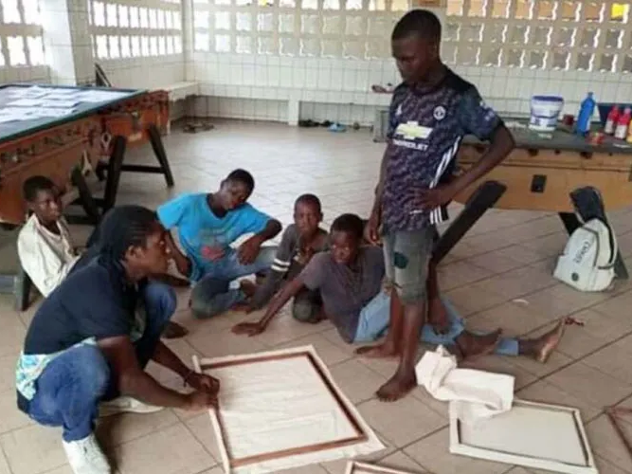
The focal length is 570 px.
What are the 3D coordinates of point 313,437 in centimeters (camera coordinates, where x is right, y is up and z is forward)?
(-1, -64, 181)

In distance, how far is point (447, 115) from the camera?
1.75 metres

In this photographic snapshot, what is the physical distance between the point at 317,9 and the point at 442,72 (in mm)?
5738

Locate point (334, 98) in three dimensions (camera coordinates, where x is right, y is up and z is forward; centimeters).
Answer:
(24, 175, 715)

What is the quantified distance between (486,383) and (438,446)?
0.37 meters

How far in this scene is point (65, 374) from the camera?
153 cm

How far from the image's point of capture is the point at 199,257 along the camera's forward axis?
8.69 ft

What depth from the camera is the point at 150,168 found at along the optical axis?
4.38 metres

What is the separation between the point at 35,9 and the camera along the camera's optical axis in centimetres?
449

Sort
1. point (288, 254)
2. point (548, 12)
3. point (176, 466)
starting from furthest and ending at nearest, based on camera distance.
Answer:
point (548, 12) → point (288, 254) → point (176, 466)

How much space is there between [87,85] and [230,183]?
294 centimetres

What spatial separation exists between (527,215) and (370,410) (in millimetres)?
2865

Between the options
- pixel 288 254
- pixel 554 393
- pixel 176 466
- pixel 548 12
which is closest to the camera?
pixel 176 466

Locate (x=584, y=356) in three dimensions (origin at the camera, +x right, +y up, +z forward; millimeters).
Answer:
(1128, -504, 2359)

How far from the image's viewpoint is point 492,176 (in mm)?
2936

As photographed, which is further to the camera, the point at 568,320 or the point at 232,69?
the point at 232,69

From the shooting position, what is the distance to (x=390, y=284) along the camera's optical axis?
2.14 m

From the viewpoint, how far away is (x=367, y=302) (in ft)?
7.88

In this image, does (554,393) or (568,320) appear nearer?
(554,393)

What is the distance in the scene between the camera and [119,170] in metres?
3.73

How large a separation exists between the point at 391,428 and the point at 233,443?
0.52 meters

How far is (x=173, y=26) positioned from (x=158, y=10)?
16.8 inches

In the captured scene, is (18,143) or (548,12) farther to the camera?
(548,12)
